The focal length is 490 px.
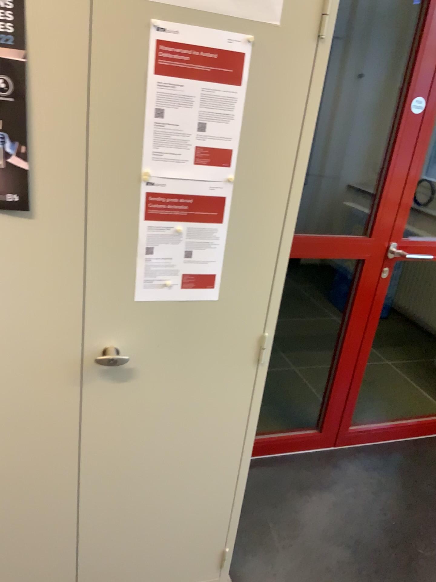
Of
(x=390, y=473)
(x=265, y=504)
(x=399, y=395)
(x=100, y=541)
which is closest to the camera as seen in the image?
(x=100, y=541)

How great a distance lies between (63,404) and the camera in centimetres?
121

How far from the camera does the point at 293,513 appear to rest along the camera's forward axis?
202 cm

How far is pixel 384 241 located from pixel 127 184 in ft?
4.42

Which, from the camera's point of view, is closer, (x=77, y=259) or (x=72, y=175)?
(x=72, y=175)

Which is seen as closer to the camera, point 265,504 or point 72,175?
point 72,175

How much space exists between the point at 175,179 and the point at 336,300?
347cm

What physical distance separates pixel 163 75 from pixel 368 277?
1.41 metres

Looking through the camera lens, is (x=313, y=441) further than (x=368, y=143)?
No

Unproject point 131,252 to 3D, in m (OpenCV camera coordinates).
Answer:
(-0.19, -0.07, 1.11)

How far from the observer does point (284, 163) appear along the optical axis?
113cm

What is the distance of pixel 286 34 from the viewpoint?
1.01m

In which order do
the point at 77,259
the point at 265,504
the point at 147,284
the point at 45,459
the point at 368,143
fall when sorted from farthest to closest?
1. the point at 368,143
2. the point at 265,504
3. the point at 45,459
4. the point at 147,284
5. the point at 77,259

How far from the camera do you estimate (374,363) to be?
338cm

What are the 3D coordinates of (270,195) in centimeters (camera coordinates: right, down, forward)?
(13, -21, 115)

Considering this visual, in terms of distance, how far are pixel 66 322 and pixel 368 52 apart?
4.44 metres

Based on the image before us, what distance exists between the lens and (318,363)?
320 centimetres

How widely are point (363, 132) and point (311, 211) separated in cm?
92

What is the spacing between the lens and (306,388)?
293 cm

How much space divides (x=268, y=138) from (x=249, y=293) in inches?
15.0

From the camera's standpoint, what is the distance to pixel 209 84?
1.01 metres

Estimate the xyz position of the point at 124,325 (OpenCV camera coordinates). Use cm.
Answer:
(-22, 10, 118)

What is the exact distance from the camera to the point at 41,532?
135cm
